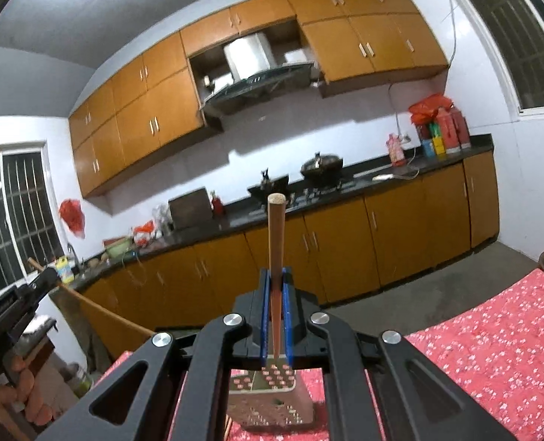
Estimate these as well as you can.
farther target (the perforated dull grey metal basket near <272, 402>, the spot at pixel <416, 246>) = the spot at pixel <416, 246>
